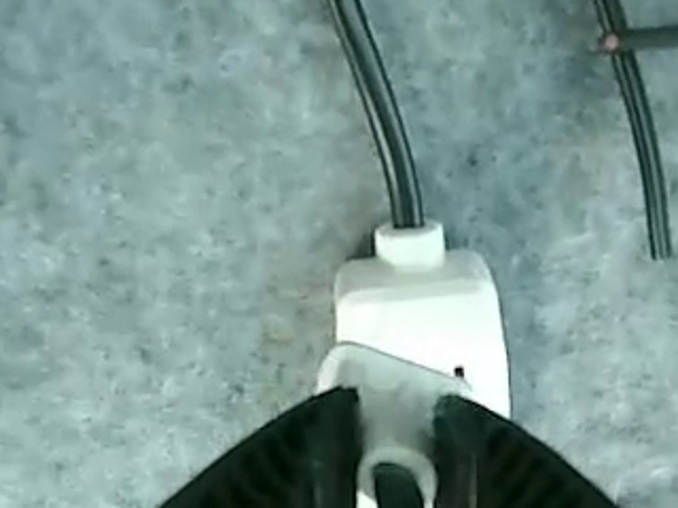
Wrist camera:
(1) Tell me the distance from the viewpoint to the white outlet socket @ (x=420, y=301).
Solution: 159 mm.
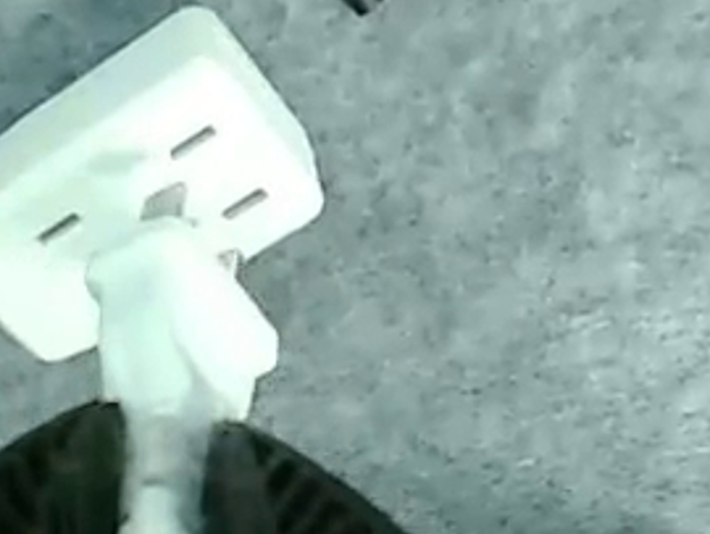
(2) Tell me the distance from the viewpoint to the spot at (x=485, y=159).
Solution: 180 mm.
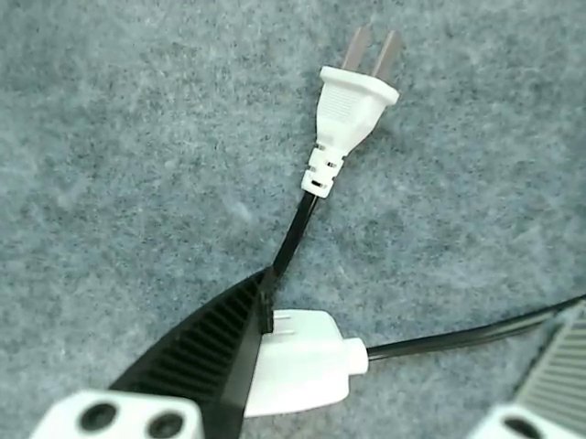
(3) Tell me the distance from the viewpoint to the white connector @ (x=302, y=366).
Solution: 114 mm.
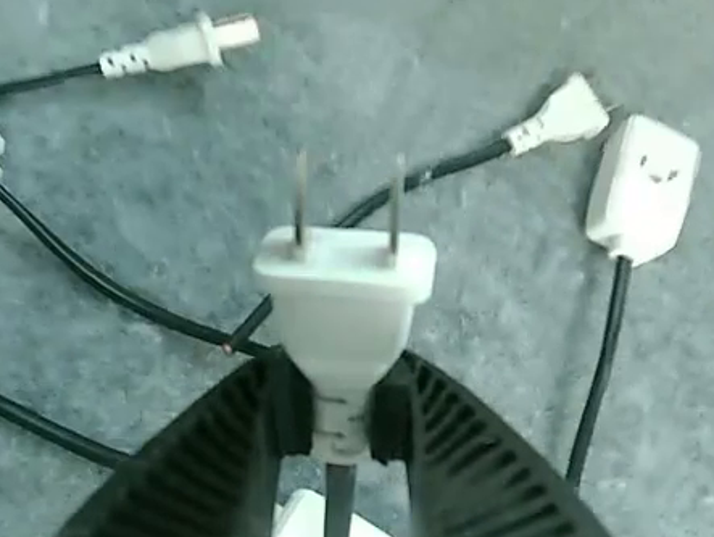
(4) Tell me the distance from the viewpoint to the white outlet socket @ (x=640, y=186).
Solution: 250 mm.
